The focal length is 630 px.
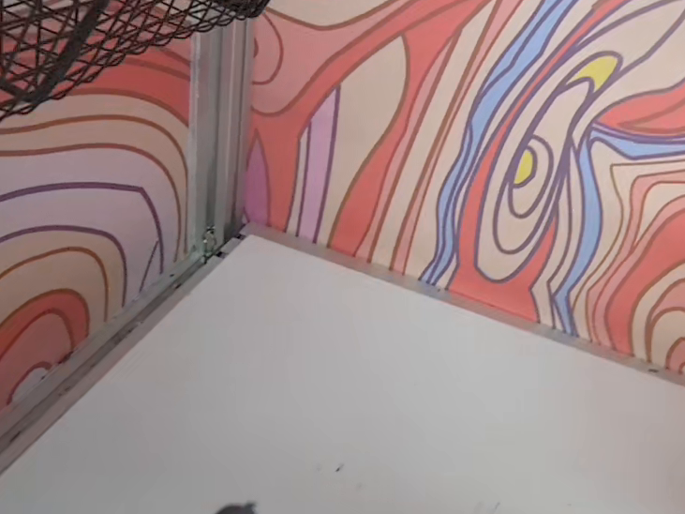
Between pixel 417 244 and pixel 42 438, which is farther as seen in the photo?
pixel 417 244

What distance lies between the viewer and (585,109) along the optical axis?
19.38 inches

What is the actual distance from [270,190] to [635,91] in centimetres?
35.8

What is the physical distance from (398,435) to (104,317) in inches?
10.33

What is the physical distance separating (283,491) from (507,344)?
0.220 metres

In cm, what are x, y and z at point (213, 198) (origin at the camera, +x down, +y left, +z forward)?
(-5.4, 10.9, 64.7)

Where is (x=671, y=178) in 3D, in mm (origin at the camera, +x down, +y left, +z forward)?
(-61, -279, 488)

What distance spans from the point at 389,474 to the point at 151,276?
0.958 ft

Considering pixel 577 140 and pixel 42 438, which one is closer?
pixel 42 438

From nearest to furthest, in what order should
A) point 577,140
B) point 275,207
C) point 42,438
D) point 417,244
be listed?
point 42,438
point 577,140
point 417,244
point 275,207

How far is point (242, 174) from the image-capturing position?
2.139 ft

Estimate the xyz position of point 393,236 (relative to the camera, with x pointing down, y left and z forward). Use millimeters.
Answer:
(-19, -52, 626)

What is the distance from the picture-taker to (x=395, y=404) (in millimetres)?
500

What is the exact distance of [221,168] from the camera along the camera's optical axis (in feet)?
2.066

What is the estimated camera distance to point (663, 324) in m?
0.553

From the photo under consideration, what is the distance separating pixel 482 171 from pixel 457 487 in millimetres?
249

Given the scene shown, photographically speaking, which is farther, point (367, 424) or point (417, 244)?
point (417, 244)

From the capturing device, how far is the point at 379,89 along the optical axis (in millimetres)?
558

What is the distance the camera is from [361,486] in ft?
1.472

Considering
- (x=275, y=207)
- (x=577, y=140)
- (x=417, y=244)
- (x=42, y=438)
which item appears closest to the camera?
(x=42, y=438)

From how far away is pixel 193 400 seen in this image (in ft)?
1.628

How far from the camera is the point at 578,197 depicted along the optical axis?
53.1 centimetres

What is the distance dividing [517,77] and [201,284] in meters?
0.306
